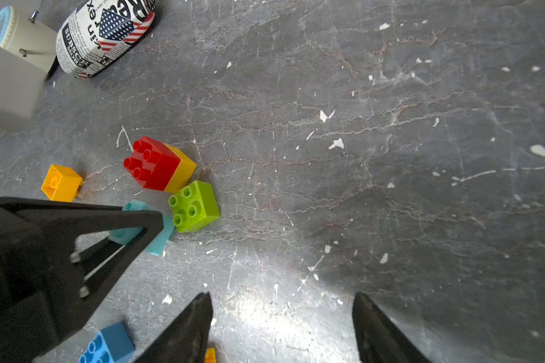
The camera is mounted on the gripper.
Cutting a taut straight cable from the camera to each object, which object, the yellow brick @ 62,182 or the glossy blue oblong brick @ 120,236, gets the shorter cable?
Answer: The glossy blue oblong brick
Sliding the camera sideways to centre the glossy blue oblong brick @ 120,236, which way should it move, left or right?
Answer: Left
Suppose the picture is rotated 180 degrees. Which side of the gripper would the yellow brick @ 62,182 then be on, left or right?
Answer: Right
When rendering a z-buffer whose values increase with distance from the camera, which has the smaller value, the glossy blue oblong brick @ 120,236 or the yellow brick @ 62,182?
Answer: The glossy blue oblong brick
